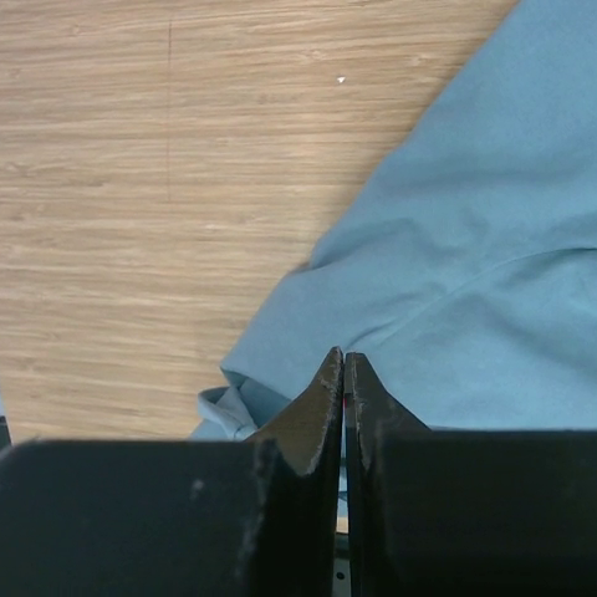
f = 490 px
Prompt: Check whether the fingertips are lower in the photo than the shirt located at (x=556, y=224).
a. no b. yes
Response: b

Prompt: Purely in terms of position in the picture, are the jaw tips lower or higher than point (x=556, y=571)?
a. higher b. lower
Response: a

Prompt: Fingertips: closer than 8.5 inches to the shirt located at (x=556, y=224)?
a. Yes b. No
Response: a

